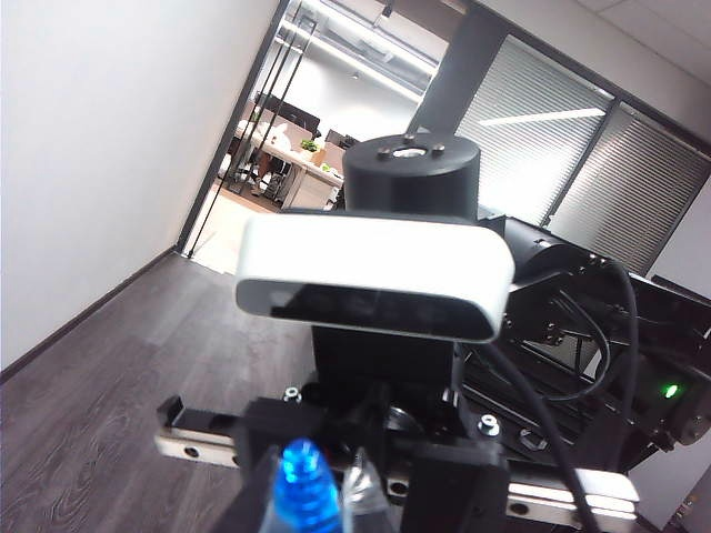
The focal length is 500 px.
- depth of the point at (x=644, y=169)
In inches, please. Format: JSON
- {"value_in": 97.8}
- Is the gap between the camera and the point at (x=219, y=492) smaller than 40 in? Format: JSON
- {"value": false}
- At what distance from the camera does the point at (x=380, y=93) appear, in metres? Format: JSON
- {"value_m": 2.766}
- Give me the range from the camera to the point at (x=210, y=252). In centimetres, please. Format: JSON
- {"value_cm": 259.8}
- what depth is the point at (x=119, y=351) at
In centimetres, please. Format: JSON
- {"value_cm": 160.1}
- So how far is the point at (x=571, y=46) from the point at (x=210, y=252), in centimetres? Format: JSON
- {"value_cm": 199.2}
